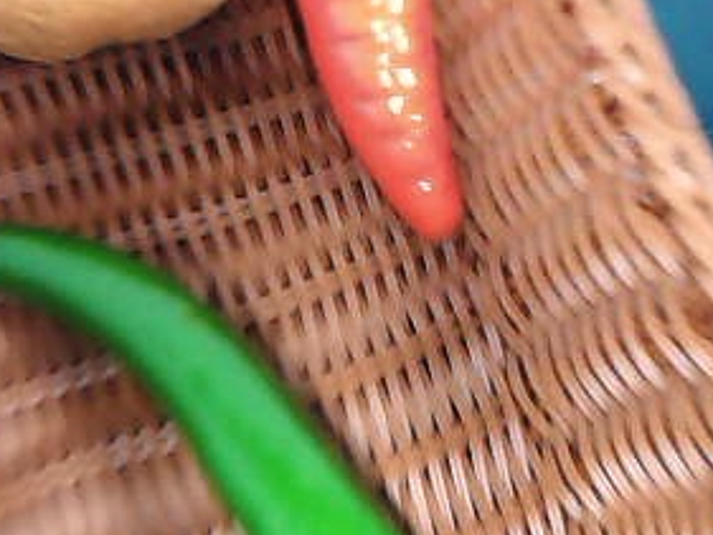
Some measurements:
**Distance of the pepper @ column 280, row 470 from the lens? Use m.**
0.218

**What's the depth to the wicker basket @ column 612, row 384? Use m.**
0.236

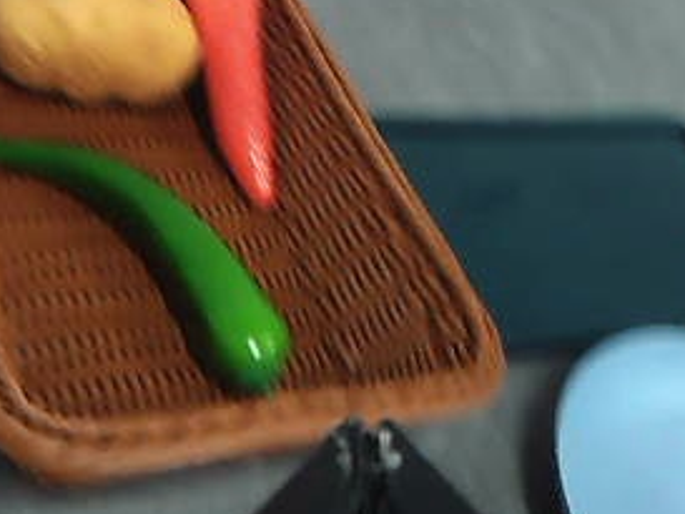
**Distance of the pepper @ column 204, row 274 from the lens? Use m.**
0.425

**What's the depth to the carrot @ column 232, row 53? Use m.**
0.511

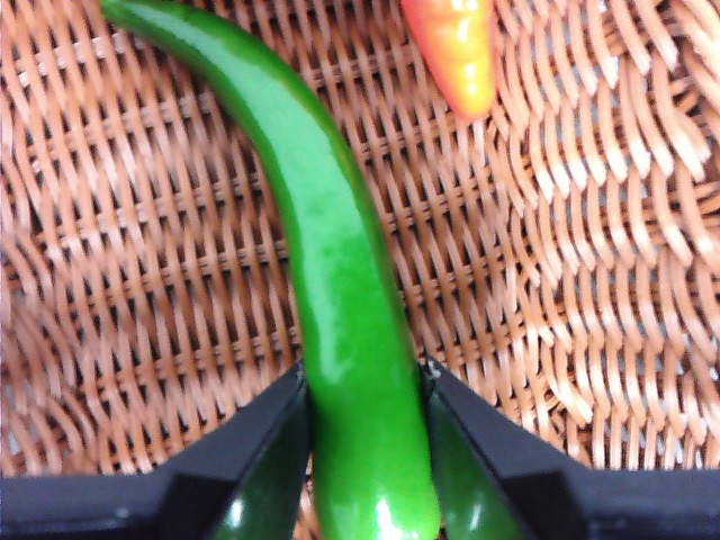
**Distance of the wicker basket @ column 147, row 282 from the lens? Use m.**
0.145

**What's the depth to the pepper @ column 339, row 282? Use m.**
0.111

